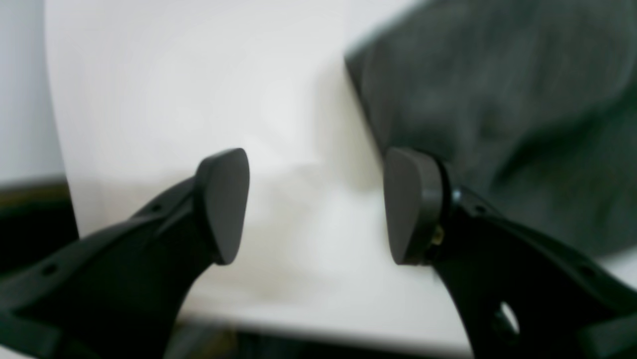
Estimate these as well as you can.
Question: Depth ordering question: the surface at column 373, row 89 in front of the surface at column 126, row 139 relative to the camera?
Answer: Yes

Question: Distance of the surface at column 541, row 22 relative to the surface at column 390, row 277? In cm, please. Digits only.
Answer: 15.3

Question: What's the z-distance of the surface at column 476, row 66 from the camera? In cm, please. Digits only.
Answer: 13.5

Question: The surface at column 367, row 49 is less than 9 cm from camera, true?
Answer: No

Question: How far does the camera sit from the surface at column 541, row 22? In cm, please. Digits only.
Answer: 12.5

Question: Let me know the depth of the surface at column 345, row 269. In cm, please. Digits only.
Answer: 18.1

Question: Q: distance between the surface at column 126, row 139 and the surface at column 476, row 66? In cm, please. Digits only.
Answer: 28.8

Question: what is distance of the surface at column 390, row 277 to the camera
In cm, please. Digits only.
Answer: 16.9

